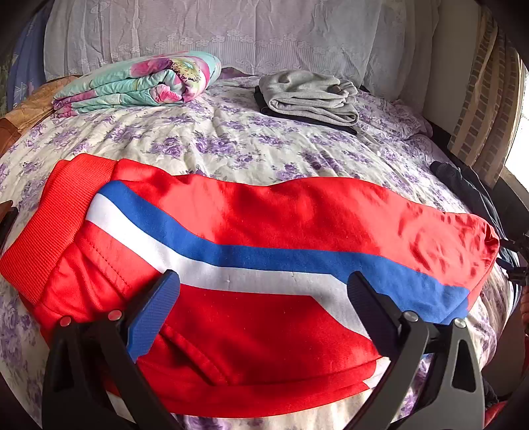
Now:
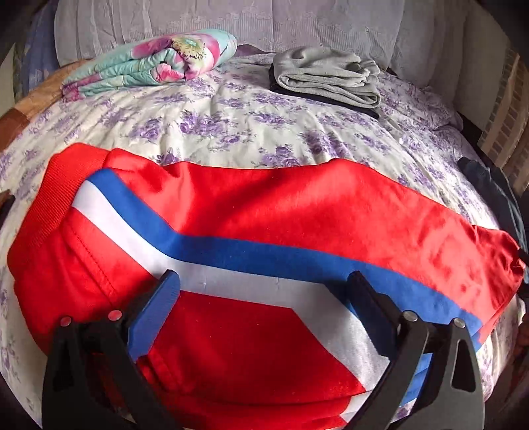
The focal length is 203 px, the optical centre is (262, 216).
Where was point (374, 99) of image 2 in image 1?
[353, 118]
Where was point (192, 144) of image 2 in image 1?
[213, 162]
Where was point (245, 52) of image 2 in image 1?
[228, 74]
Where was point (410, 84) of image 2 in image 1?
[382, 99]
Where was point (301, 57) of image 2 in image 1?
[287, 81]
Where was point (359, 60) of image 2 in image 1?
[339, 82]
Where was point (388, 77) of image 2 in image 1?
[362, 94]
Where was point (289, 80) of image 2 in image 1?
[279, 103]
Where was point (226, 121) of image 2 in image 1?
[235, 142]
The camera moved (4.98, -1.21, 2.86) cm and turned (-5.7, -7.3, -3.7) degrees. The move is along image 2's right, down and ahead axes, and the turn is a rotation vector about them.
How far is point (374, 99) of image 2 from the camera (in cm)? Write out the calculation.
In image 1: (353, 118)
Lens distortion: too large to triangulate
Depth ≈ 35.6 cm
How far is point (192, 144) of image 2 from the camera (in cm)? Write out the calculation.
In image 1: (213, 162)
Lens distortion: too large to triangulate
Depth ≈ 19.5 cm
